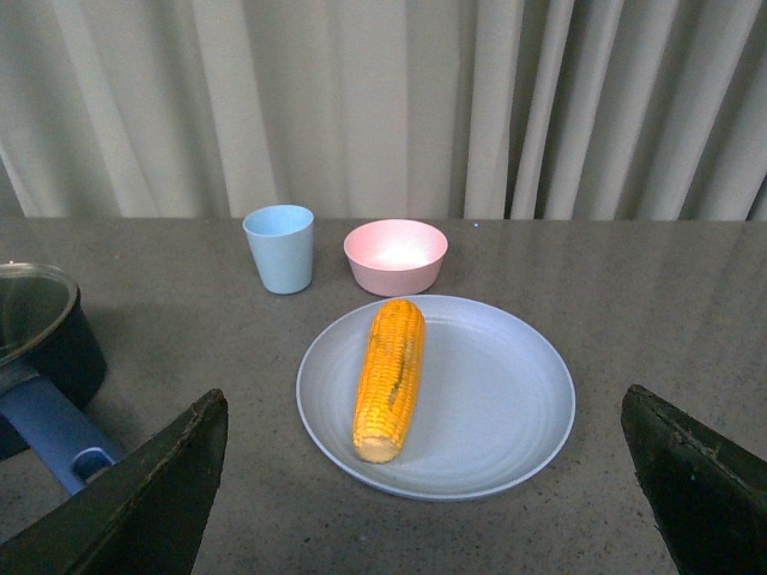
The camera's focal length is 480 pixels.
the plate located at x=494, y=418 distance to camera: 39 cm.
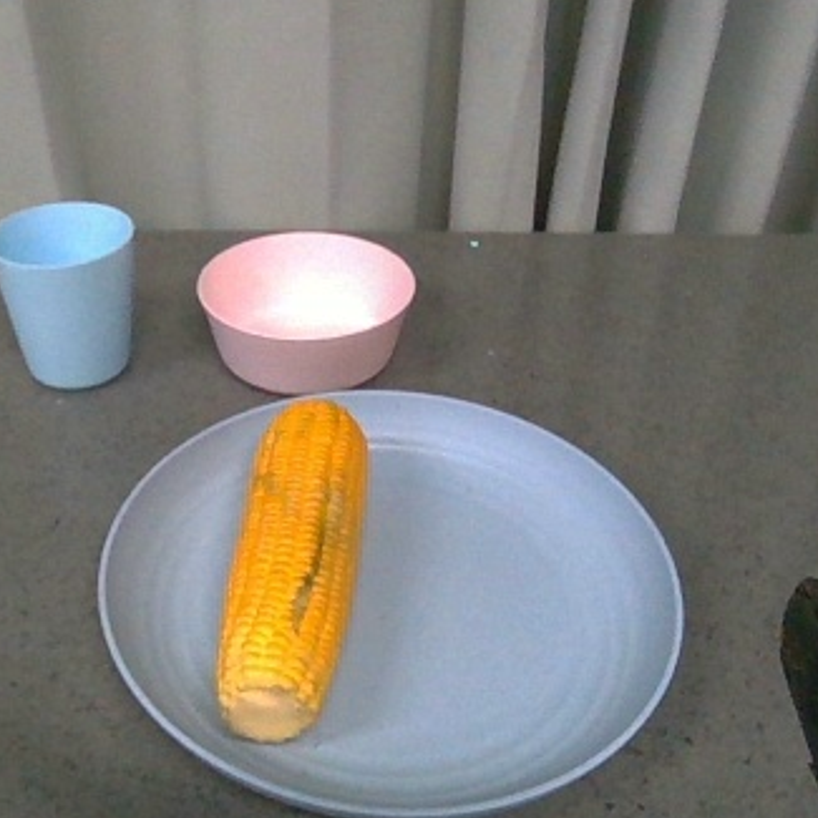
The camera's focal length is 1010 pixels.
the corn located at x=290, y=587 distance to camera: 36 cm.
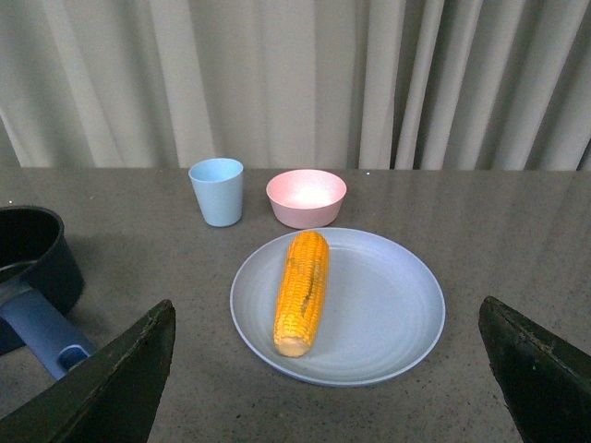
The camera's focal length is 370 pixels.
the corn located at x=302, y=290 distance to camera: 37 cm.
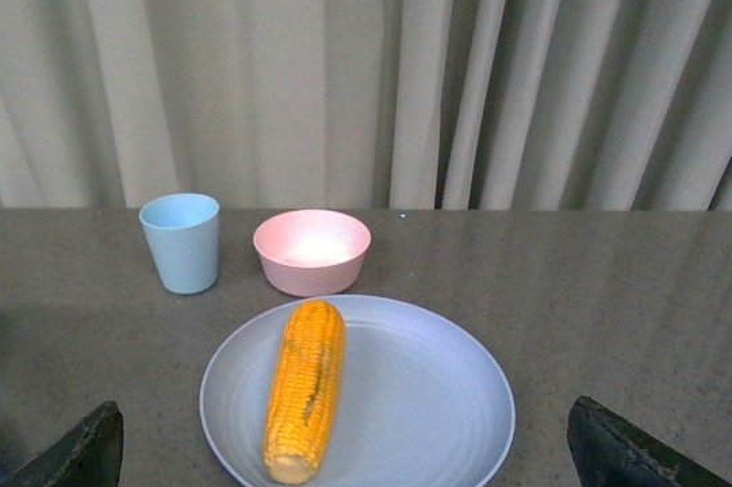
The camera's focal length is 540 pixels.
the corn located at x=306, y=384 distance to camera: 37 cm.
